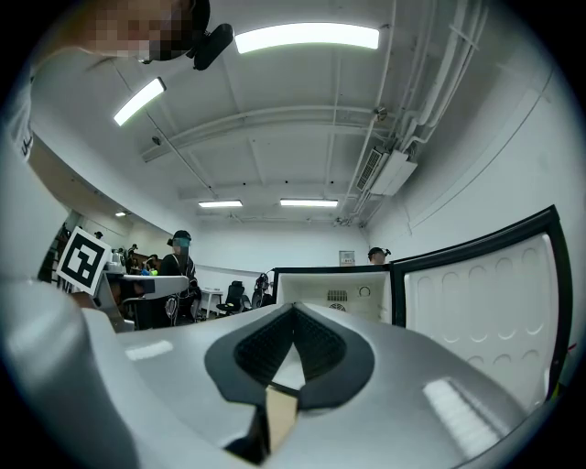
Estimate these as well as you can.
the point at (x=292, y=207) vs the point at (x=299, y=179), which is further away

The point at (x=292, y=207).

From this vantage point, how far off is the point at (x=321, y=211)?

4.05 m.

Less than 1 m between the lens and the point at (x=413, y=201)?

No.

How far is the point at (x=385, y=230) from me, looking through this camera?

3.11 m.

